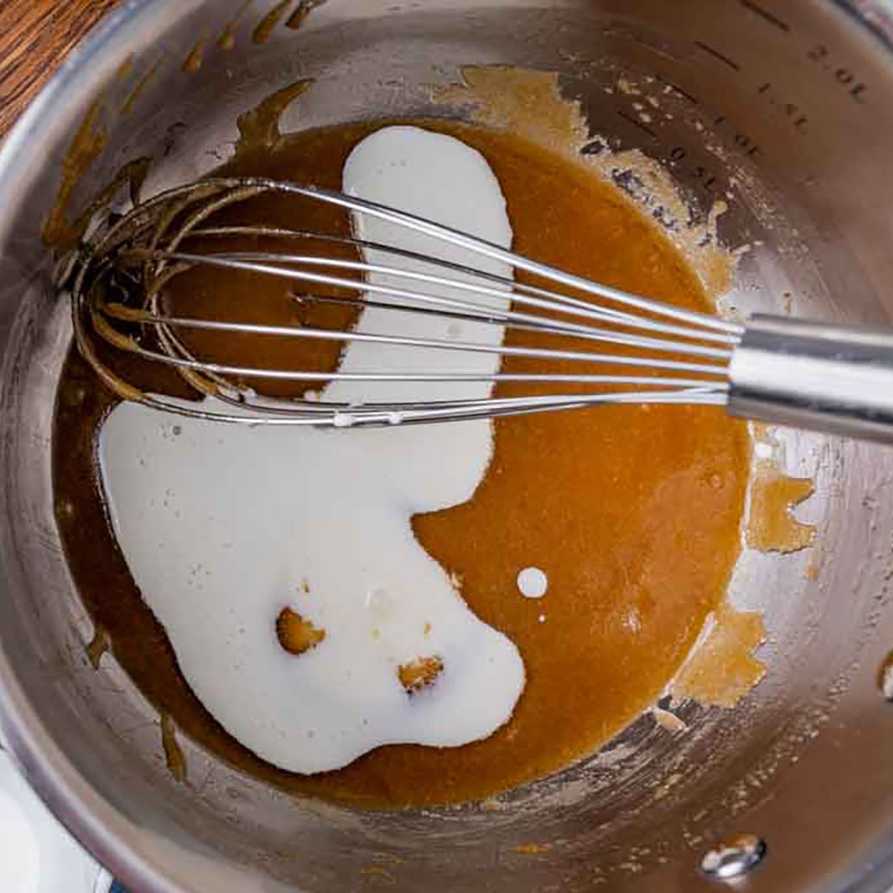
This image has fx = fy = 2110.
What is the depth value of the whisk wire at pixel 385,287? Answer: It's about 47.0 centimeters away.
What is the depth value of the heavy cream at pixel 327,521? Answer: It's about 49.1 centimeters away.
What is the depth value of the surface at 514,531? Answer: It's about 49.5 centimeters away.
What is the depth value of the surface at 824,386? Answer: It's about 38.3 centimeters away.
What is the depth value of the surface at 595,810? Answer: It's about 48.8 centimeters away.
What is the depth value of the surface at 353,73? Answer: It's about 47.9 centimeters away.
